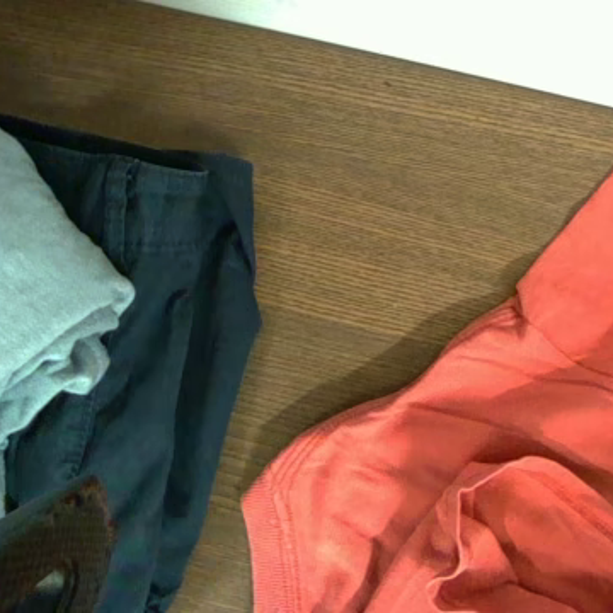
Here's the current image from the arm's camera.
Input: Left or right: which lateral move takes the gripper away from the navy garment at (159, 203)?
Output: Right
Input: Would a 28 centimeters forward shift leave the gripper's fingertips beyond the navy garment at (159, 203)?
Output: Yes
